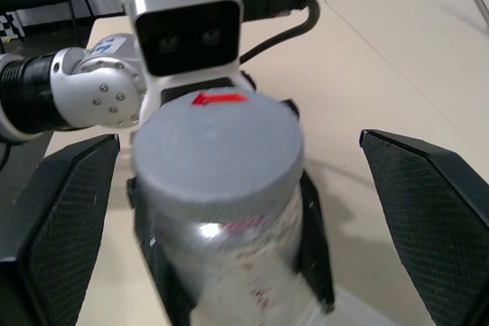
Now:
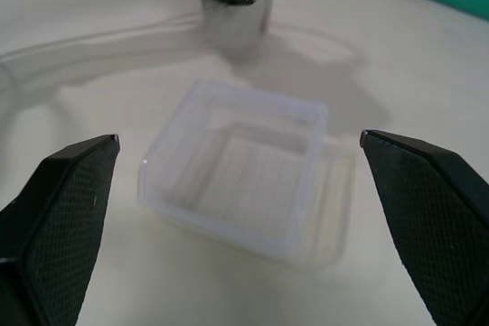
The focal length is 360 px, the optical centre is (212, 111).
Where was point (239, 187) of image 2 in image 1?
out of view
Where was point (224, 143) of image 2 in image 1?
out of view
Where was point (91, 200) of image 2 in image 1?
on the gripper
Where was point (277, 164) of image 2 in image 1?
out of view
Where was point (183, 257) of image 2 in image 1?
out of view
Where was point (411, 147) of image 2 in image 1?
on the gripper
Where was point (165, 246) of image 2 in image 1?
out of view
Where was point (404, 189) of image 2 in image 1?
on the gripper
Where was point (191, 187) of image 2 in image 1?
out of view
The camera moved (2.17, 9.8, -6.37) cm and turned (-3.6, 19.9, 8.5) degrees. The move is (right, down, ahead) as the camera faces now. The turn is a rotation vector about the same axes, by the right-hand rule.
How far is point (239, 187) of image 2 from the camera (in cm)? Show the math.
Same point in image 1: out of view, so can't triangulate
Estimated depth ~ 26.8 cm
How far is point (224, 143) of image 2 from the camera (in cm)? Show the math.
Same point in image 1: out of view, so can't triangulate
Estimated depth ~ 30.1 cm
